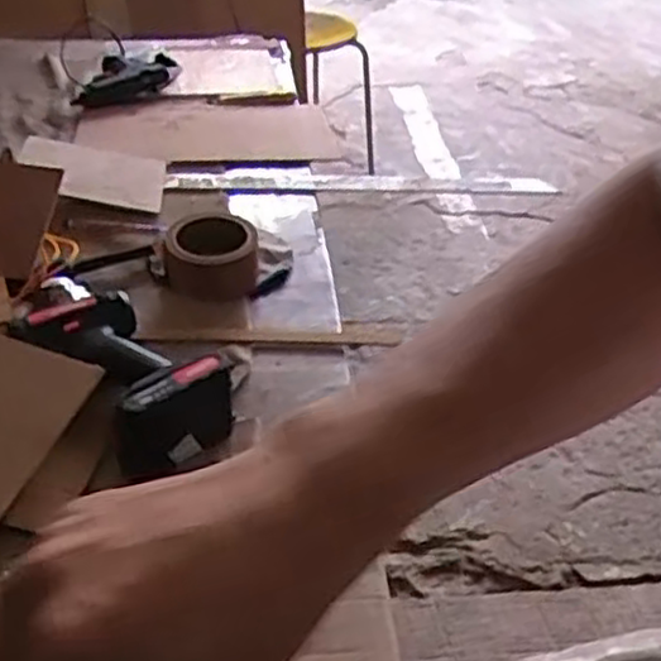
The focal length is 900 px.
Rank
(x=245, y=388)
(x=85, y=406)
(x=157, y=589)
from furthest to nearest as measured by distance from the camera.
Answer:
(x=245, y=388), (x=85, y=406), (x=157, y=589)

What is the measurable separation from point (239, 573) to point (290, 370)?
1.961 feet

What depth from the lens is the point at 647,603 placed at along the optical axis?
161.8 centimetres

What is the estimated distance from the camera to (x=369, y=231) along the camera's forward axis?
104.44 inches

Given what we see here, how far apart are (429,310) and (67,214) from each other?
1407mm

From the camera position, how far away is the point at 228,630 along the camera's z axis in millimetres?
244

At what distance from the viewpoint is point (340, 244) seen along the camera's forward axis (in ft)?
8.374

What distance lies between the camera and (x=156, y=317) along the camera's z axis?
0.955m

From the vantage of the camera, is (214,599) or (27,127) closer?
(214,599)

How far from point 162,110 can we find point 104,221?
14.51 inches

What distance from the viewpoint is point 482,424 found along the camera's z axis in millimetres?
305

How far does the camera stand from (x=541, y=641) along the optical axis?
5.090 feet

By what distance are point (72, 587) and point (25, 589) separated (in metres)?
0.015

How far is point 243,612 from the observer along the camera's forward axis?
0.247 meters

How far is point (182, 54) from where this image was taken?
1.533 m

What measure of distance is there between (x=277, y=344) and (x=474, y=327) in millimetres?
553

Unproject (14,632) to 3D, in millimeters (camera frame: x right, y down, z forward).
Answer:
(-84, 80, 238)

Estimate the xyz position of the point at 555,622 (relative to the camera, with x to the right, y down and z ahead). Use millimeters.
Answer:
(387, 503, 1581)

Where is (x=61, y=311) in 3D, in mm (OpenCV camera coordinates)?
(-244, -17, 807)

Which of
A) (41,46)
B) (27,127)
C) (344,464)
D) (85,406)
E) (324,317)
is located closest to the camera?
(344,464)

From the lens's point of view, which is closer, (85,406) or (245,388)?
(85,406)

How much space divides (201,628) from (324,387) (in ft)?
1.982

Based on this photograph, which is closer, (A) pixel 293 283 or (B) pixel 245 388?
(B) pixel 245 388
